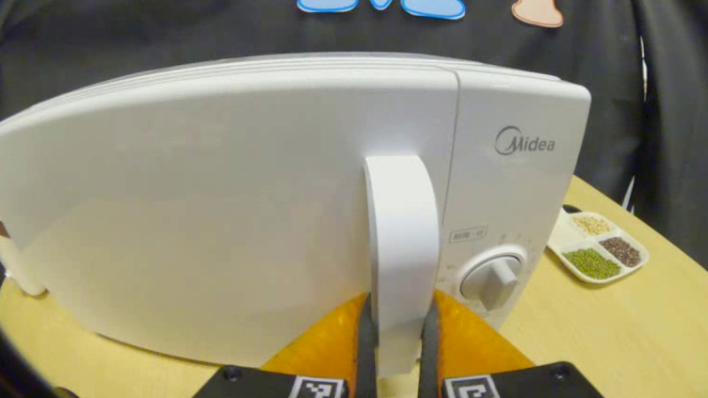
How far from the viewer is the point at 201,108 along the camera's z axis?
9.6 centimetres

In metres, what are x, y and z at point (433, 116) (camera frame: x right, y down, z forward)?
(0.029, -0.035, 0.104)

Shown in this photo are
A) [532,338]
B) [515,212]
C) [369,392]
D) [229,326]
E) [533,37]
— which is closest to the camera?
[369,392]

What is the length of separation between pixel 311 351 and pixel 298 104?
0.10 meters

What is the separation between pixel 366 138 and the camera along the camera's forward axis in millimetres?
107

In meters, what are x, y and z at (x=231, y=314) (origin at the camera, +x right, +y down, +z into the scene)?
(-0.073, 0.077, 0.153)

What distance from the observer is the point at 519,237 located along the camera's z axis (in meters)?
0.14

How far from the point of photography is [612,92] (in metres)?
0.57

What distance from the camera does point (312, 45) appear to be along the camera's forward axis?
534 mm

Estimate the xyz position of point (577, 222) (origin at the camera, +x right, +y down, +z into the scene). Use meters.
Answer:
(0.356, 0.054, 0.387)

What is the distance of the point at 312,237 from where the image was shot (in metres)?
0.13

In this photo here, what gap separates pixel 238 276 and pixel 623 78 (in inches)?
40.32

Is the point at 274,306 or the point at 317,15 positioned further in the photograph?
the point at 317,15

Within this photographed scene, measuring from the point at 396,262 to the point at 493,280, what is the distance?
8.4cm

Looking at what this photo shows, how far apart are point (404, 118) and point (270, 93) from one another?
0.05 meters

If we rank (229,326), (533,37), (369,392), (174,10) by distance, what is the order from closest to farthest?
(369,392) < (229,326) < (174,10) < (533,37)

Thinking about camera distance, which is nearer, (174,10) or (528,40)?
(174,10)

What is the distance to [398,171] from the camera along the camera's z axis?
0.343 ft

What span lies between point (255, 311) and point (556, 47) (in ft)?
2.79

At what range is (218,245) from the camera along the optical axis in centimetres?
12.6

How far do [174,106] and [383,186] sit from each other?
86 mm

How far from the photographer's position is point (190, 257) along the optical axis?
129mm

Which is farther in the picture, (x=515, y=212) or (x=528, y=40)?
(x=528, y=40)
